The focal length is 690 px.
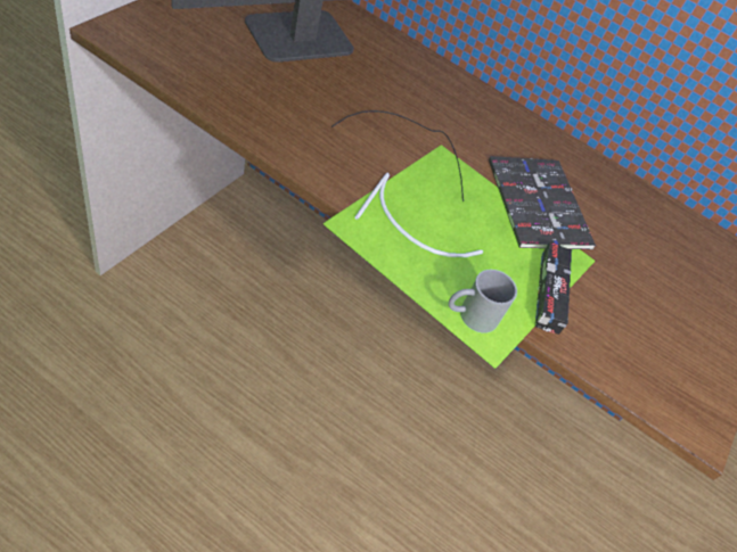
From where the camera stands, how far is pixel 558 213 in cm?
142.4

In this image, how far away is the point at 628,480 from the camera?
2.06 m

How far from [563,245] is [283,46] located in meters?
0.77

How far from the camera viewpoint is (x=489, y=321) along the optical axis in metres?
1.18

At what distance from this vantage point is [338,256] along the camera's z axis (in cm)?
235.3

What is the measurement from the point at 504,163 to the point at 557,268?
30.8cm

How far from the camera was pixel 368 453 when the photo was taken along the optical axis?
76.46 inches

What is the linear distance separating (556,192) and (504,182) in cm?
11.9

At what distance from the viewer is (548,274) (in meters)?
1.27

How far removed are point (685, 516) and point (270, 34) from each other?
1774 mm

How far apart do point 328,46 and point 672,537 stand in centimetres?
165.9

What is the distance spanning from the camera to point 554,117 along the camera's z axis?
5.538 ft

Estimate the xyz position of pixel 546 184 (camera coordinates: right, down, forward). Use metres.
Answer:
(0.382, -0.196, 1.471)

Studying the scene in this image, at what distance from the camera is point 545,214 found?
1.41 meters

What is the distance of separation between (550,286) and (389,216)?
33.0 centimetres

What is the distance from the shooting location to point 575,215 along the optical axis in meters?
1.43

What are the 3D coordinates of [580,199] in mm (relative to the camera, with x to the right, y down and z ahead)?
(461, -166, 1487)

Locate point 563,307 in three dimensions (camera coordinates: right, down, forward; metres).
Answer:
(0.350, 0.057, 1.231)
